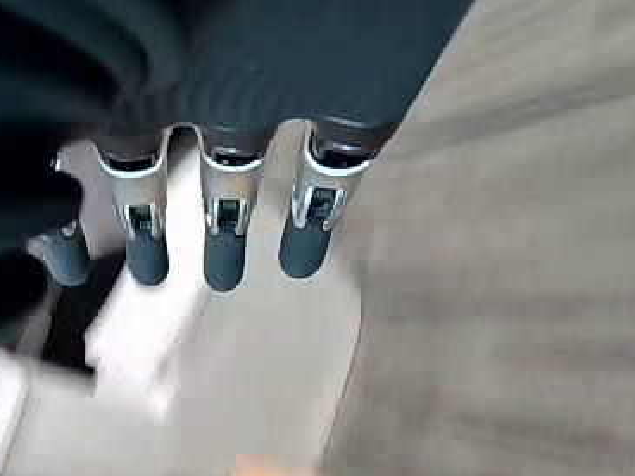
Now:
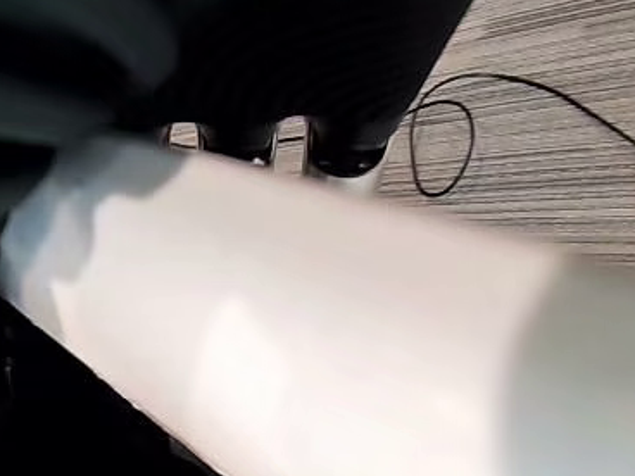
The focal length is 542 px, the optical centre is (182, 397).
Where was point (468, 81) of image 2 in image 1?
out of view
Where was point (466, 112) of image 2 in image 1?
out of view
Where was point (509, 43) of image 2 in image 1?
out of view
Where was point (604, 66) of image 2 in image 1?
out of view
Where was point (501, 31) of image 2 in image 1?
out of view
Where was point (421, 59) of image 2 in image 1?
on the gripper
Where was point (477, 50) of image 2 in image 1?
out of view
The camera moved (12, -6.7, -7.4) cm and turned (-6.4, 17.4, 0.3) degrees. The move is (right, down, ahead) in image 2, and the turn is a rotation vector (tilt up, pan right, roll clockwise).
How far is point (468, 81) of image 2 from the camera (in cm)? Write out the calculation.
Match in image 1: out of view, so can't triangulate
Depth ≈ 78.4 cm
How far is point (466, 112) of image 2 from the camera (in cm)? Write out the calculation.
Match in image 1: out of view, so can't triangulate
Depth ≈ 77.8 cm
